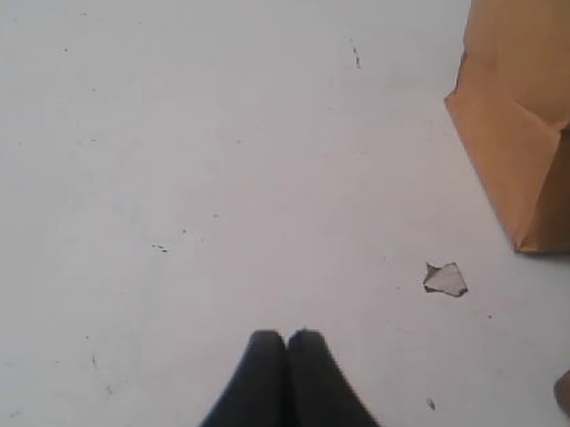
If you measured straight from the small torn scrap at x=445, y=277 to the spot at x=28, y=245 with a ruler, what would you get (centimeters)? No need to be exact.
Around 20 cm.
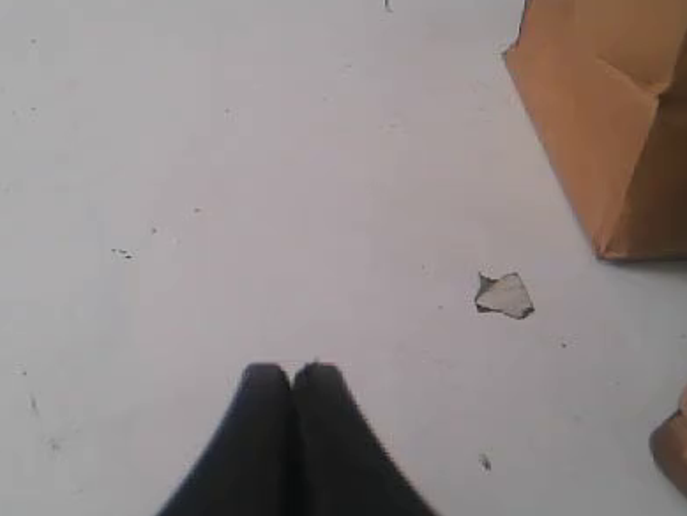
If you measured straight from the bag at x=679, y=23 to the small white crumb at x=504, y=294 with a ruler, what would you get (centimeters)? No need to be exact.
Around 11 cm.
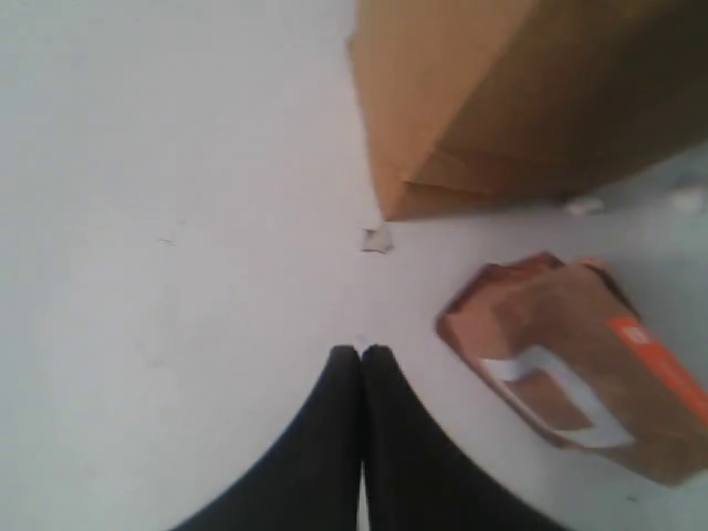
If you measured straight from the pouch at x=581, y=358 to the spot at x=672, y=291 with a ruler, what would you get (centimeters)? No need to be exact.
Around 20 cm.
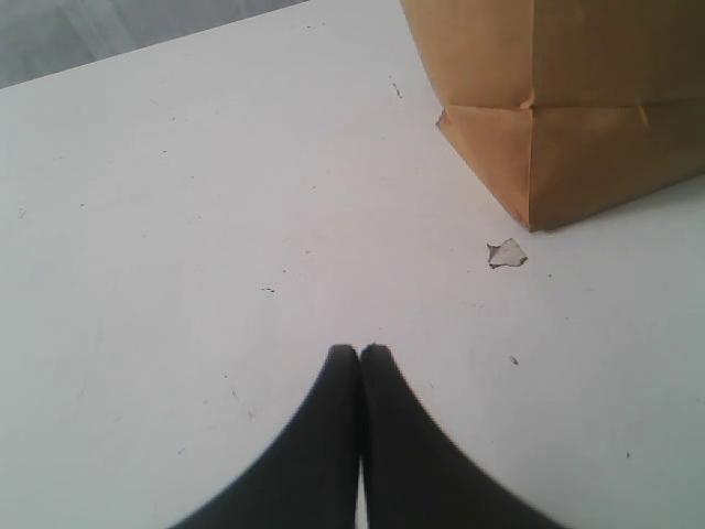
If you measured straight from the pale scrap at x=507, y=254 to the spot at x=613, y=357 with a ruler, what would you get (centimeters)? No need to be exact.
Around 8 cm.
